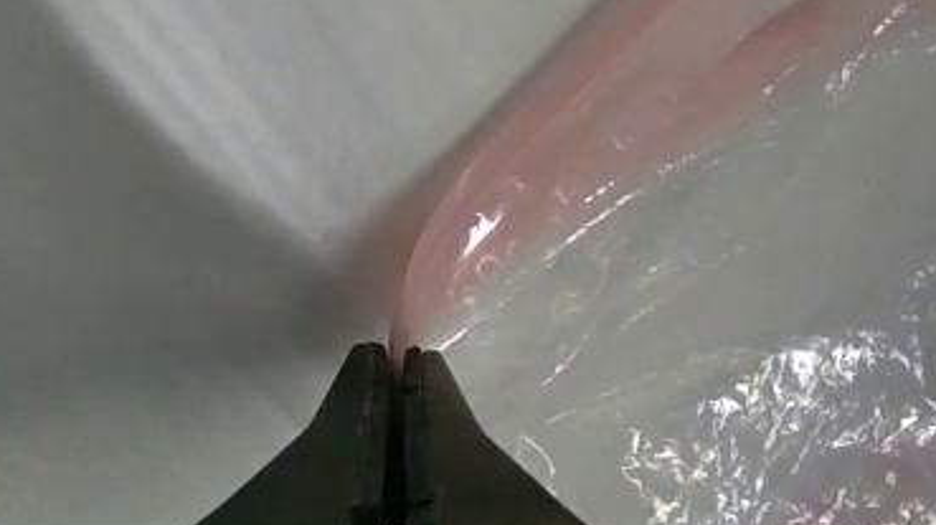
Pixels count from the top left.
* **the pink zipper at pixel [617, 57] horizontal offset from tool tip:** 3.2 centimetres right
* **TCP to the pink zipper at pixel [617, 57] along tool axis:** 3.7 centimetres
